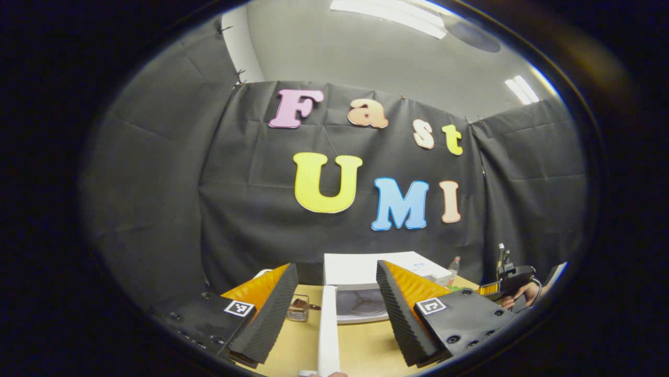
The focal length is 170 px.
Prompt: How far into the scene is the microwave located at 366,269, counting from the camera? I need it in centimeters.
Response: 49.7 centimetres

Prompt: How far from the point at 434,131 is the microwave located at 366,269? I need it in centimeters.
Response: 109.7 centimetres

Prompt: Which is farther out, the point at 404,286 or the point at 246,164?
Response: the point at 246,164

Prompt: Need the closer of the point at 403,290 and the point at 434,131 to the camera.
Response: the point at 403,290

